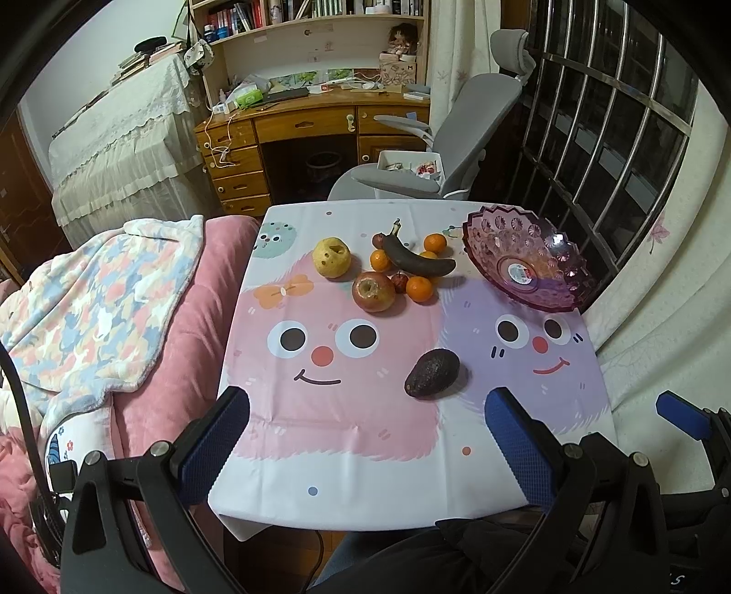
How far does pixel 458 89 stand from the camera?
0.789 meters

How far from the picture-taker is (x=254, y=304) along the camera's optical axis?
477mm

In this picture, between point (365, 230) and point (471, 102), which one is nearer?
point (365, 230)

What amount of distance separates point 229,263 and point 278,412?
53.0 cm

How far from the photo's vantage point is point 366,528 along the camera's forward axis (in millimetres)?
280

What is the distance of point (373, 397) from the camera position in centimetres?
38.2

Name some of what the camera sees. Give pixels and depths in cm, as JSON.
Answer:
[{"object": "purple bowl", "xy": [526, 270], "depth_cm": 50.2}, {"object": "black banana", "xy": [417, 262], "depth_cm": 44.6}, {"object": "yellow apple", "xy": [332, 257], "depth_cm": 46.1}, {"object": "red apple", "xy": [373, 291], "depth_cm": 42.3}, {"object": "table", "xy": [411, 479], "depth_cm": 31.6}, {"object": "dark avocado", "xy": [431, 373], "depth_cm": 34.9}]

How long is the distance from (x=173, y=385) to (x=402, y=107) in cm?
133.7

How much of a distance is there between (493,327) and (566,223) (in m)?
0.483

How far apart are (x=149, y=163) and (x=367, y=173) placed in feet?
4.199

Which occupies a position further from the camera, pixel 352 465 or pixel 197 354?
pixel 197 354

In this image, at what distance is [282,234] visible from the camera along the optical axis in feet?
1.899

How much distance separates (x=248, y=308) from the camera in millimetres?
473

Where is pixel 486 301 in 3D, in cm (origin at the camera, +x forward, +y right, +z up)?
(46.7, 21.6, 1.5)

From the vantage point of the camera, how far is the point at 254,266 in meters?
0.529

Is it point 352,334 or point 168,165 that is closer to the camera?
point 352,334

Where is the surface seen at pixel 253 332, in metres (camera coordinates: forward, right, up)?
(0.446, -0.185, -0.037)

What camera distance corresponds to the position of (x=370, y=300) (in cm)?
42.5
